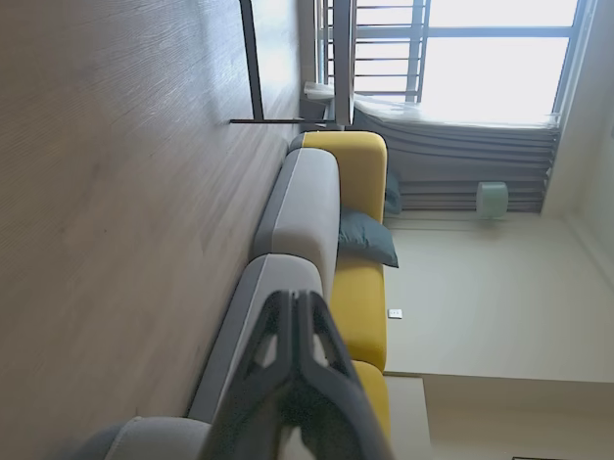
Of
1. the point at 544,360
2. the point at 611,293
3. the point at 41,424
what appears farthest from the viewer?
the point at 611,293

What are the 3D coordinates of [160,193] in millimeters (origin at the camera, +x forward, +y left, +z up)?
(1184, 365, 91)

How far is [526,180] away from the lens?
369.0cm

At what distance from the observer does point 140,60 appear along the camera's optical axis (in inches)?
42.22

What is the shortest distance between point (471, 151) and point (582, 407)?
1.94 m

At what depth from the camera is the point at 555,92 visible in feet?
11.69

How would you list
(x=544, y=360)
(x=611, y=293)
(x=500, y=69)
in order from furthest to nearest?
(x=500, y=69)
(x=611, y=293)
(x=544, y=360)

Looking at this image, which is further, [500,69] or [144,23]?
[500,69]

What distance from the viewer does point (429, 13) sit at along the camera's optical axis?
11.224ft

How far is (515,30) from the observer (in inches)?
134.03

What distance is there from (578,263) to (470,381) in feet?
4.54

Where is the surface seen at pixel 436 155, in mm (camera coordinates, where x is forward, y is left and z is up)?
(3689, -988, 577)

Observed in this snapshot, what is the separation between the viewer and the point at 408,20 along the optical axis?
3.48m

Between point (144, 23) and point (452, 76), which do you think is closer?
point (144, 23)

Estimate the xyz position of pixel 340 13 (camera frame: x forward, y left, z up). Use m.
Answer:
(1.264, -0.085, 0.570)

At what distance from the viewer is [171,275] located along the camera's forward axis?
4.140 ft

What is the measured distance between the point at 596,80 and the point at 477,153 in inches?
35.58

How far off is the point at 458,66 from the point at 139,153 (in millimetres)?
3104

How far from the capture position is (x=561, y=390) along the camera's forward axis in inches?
96.16

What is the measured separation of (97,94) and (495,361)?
234.2cm

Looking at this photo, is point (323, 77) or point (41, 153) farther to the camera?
point (323, 77)

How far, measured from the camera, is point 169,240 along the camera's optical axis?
124.7 centimetres

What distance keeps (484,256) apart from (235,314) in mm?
2279
